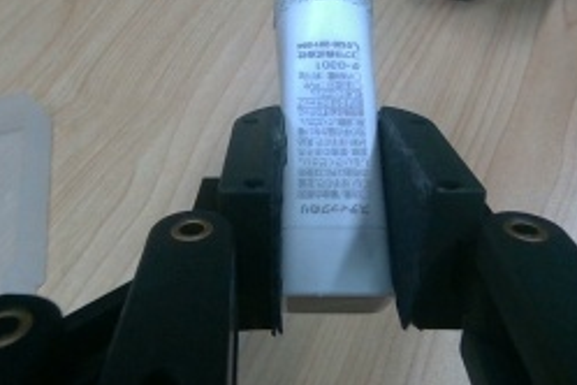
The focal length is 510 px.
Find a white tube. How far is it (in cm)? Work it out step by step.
Position in the image: (327, 89)
Edge pixels: (283, 115), (376, 112)
Size in pixels = √((376 - 283)² + (115 - 112)²) = 93 px
Actual size ≈ 1.9 cm
Depth = focal length × actual size / size in pixels = 510 × 1.9 / 93 = 10.4 cm
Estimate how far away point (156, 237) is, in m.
0.07
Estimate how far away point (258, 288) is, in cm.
8.0
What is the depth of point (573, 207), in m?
0.17
